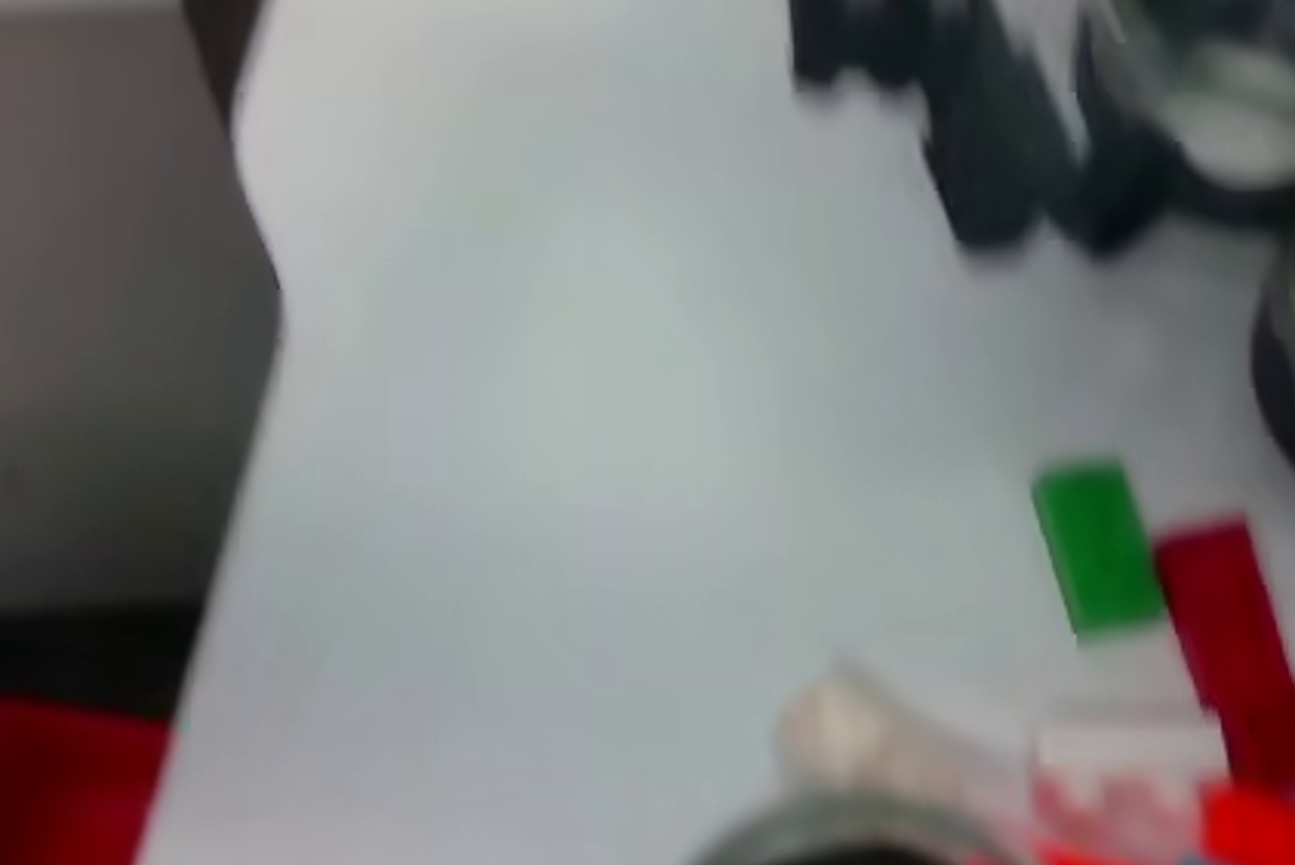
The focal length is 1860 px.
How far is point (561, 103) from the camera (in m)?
0.41
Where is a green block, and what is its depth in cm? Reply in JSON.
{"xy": [1087, 512], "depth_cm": 35.0}
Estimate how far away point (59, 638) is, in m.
1.13
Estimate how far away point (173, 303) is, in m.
0.86
